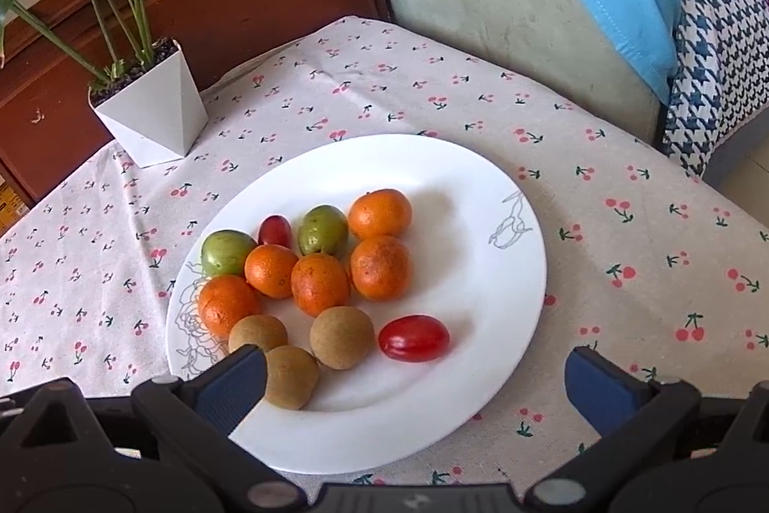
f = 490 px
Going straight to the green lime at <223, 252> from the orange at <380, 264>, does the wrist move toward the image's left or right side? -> Left.
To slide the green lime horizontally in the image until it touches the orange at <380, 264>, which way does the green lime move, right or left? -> Right.
